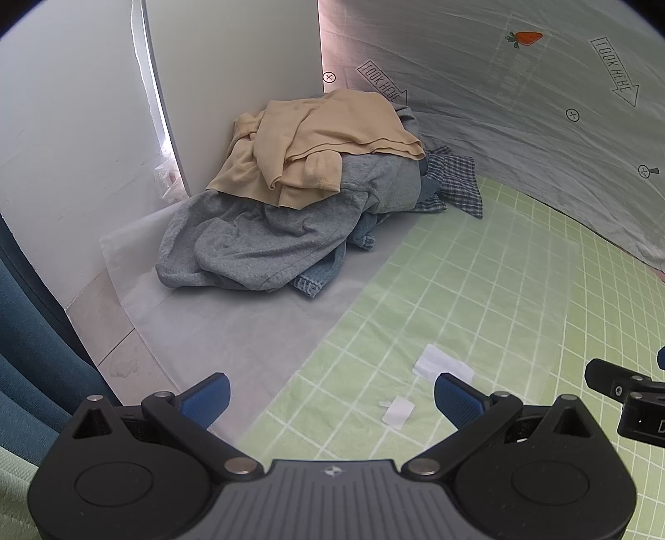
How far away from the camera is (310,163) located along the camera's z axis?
0.351 metres

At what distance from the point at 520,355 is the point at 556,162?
0.461 m

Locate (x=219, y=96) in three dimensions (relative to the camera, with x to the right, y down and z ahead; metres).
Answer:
(-0.178, -0.329, 0.391)

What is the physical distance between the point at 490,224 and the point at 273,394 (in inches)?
16.53

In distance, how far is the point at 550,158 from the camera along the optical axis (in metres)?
0.469

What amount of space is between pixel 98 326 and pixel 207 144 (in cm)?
32.1

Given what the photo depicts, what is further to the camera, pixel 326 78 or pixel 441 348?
pixel 326 78

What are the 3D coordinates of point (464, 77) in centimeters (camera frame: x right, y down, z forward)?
(26.7, -45.6, 45.9)

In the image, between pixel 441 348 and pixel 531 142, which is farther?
pixel 531 142

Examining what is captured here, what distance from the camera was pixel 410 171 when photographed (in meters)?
0.396

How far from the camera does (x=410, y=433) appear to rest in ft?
0.824

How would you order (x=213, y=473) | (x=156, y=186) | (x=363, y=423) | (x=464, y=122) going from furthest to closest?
1. (x=464, y=122)
2. (x=156, y=186)
3. (x=363, y=423)
4. (x=213, y=473)

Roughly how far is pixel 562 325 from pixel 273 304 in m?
0.366

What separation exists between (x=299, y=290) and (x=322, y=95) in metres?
0.411

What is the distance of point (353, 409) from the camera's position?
0.880 feet

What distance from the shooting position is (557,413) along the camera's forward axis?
0.071m

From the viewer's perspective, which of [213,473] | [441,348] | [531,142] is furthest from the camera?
[531,142]

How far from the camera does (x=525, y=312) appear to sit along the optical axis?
0.335 m

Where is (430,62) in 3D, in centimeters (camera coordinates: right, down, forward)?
(20.3, -49.3, 46.9)

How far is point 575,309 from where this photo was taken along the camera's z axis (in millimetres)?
337

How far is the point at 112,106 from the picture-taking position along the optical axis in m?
0.284

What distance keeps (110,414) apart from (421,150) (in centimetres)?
45.0
